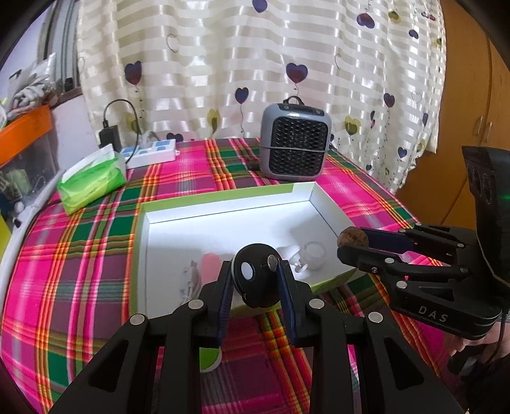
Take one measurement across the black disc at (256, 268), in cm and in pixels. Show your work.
True size ≈ 4.0 cm
Opposite edges: (255, 308), (257, 243)
Size in pixels = √((257 − 255)² + (308 − 243)²) = 65 px
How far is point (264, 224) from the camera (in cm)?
24.9
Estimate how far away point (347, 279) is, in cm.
17.8
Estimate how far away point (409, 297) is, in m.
0.076
